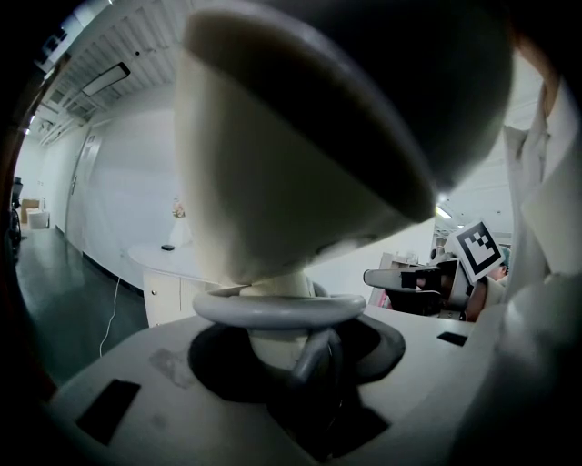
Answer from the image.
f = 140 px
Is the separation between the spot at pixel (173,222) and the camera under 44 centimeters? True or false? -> false
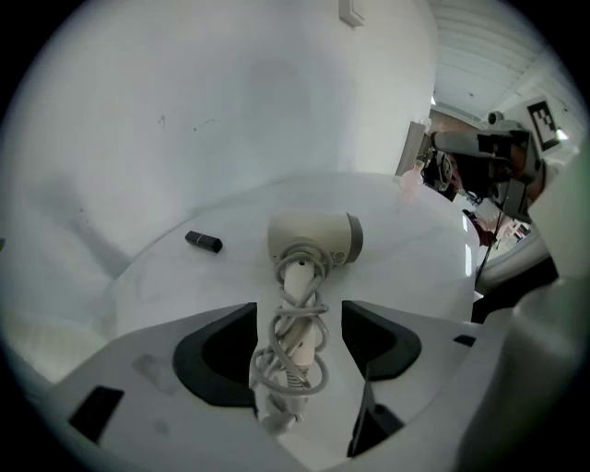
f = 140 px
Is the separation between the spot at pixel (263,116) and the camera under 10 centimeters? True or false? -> false
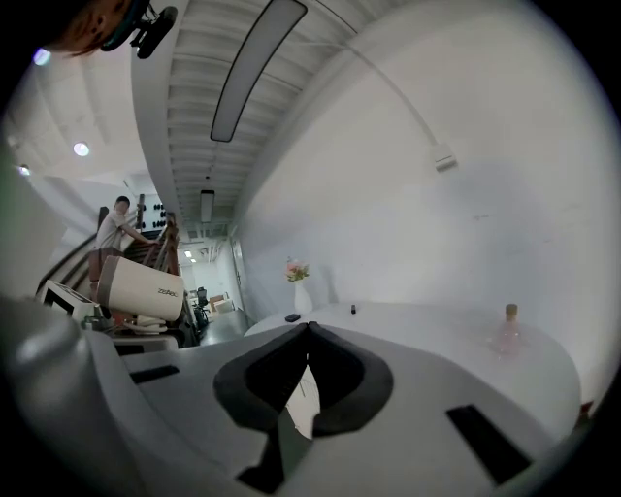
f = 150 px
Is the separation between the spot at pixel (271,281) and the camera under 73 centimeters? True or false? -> false
